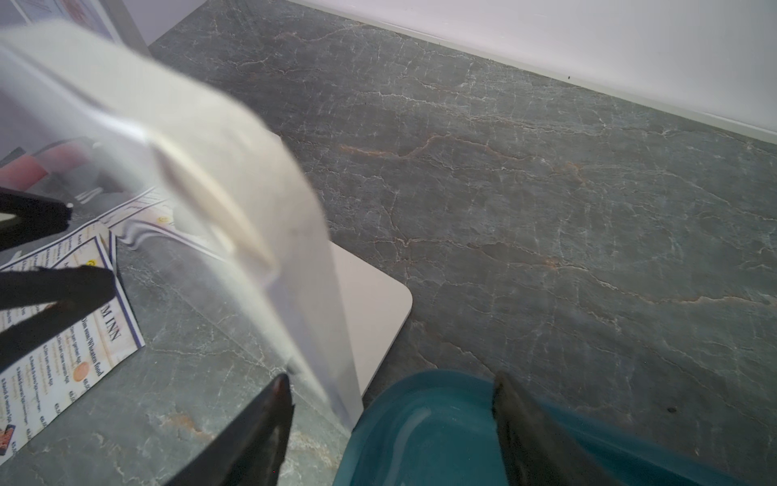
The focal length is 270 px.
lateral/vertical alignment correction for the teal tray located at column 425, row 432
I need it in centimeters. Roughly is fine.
right 2 cm, down 11 cm
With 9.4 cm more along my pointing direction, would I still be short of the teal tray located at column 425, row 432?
no
